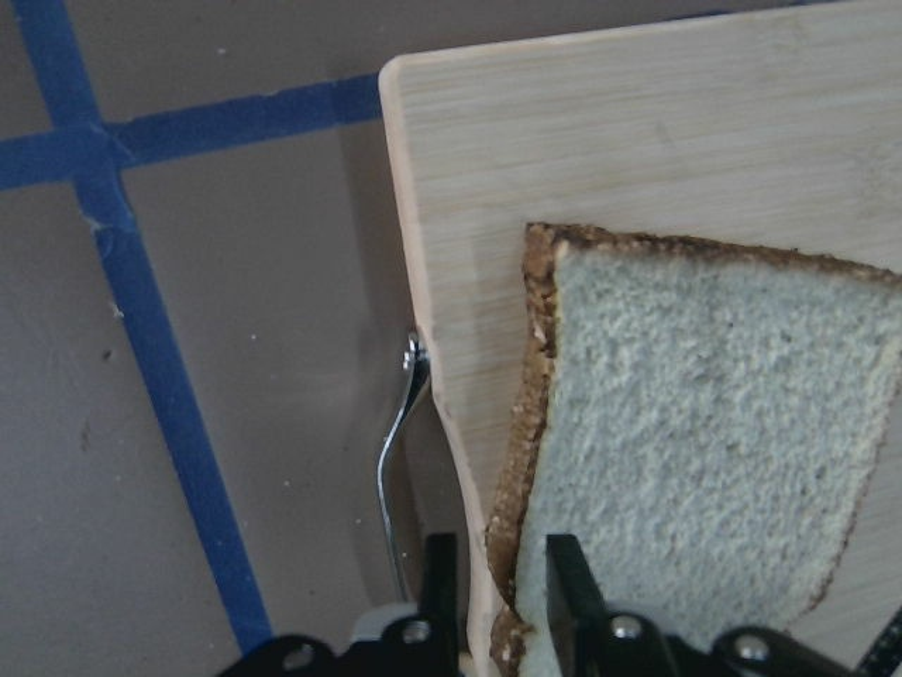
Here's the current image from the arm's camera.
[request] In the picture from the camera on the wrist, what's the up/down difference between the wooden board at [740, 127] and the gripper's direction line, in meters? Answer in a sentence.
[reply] It's 0.108m up.
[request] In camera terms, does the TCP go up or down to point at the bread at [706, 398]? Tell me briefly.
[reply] Up, as the camera sees it.
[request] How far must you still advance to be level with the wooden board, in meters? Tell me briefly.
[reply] About 0.011m, forward only.
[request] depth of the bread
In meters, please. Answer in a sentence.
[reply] It's 0.157m away.
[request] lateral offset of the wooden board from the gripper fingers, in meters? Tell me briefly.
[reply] 0.058m right.
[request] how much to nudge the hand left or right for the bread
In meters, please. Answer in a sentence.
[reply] It comes to 0.049m right.
